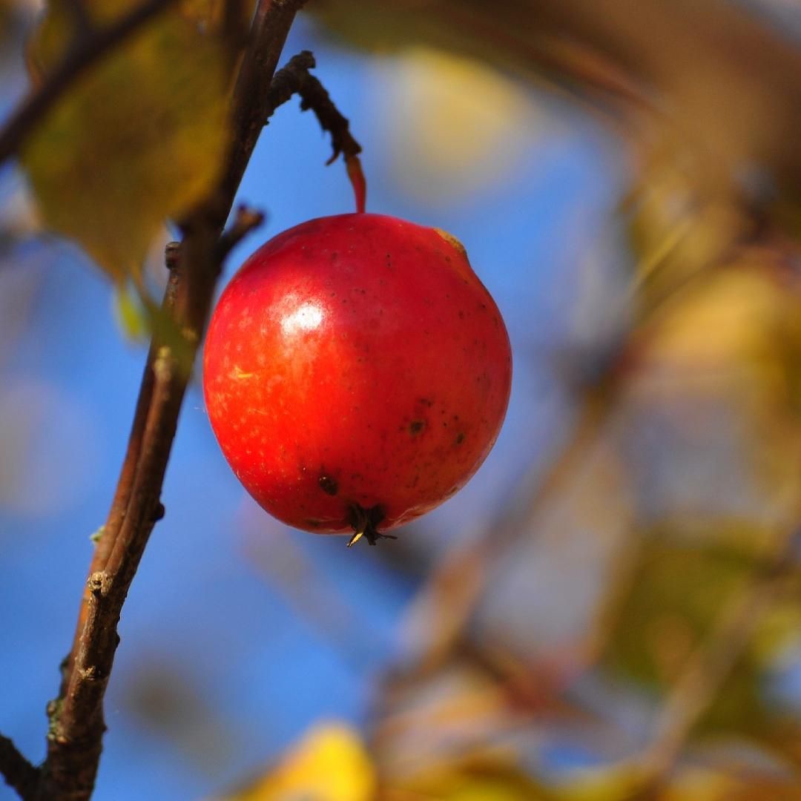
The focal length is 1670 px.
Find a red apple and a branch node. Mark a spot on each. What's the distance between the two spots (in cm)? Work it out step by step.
Red apple: pixel (354, 372), depth ≈ 22.4 cm
Branch node: pixel (239, 229), depth ≈ 21.4 cm
Offset in the image plane ≈ 2.3 cm
Depth offset = 22.4 − 21.4 = 1.0 cm
Straight-line distance = √(offset in the image plane² + depth offset²) = √(2.3² + 1.0²) = 2.5 cm
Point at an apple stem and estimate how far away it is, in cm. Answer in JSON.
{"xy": [357, 181], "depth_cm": 25.9}
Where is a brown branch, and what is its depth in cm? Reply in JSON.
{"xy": [313, 101], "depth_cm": 23.3}
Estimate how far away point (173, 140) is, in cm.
18.7
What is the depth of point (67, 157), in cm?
18.9
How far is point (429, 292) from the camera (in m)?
0.228
